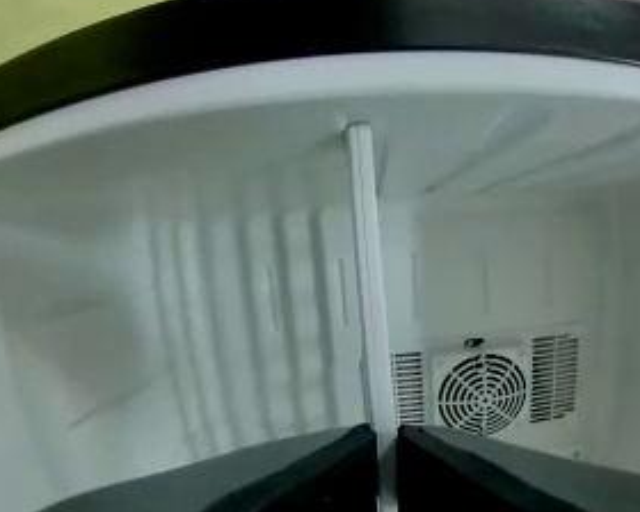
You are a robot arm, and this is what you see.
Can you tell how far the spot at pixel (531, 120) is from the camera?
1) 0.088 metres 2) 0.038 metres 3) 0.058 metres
1
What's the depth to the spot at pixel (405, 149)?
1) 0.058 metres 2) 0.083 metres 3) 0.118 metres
3
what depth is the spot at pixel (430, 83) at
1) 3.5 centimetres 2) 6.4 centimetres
2
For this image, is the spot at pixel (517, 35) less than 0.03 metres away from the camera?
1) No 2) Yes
1
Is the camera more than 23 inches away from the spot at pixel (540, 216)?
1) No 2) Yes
1
